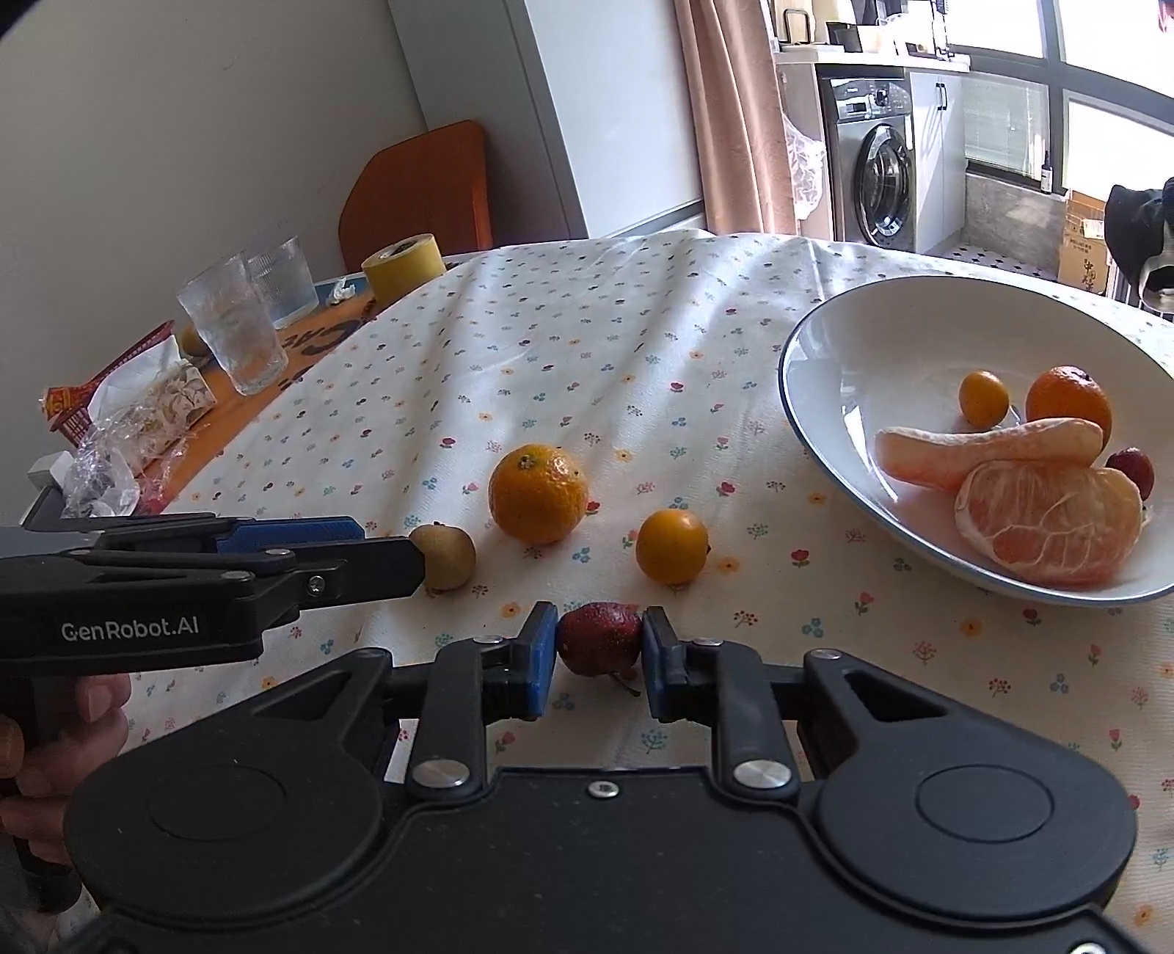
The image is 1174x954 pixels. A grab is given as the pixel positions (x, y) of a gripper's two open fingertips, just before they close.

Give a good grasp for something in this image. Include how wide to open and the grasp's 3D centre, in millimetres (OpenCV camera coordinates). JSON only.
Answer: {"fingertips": [[450, 526], [644, 503]], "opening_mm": 81, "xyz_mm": [-24, 12, 214]}

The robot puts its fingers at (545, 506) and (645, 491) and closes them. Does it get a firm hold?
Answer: No

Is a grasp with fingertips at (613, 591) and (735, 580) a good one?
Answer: No

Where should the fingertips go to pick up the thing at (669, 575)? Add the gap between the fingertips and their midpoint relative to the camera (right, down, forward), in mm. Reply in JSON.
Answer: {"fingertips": [[605, 564], [743, 557]], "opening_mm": 48, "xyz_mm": [24, 27, 188]}

